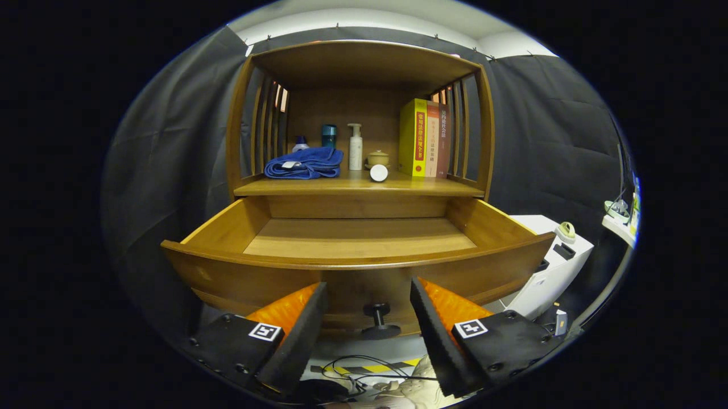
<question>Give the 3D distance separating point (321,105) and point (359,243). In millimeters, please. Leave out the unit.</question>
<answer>580</answer>
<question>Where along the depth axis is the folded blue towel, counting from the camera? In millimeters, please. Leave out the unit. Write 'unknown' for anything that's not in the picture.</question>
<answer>412</answer>
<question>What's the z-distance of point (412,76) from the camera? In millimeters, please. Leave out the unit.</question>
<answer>419</answer>
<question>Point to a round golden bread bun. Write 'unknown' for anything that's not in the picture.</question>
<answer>unknown</answer>
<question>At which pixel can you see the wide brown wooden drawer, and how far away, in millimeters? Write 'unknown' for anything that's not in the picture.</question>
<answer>(358,236), 401 mm</answer>
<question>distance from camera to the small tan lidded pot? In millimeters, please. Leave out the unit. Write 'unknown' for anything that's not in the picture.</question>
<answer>576</answer>
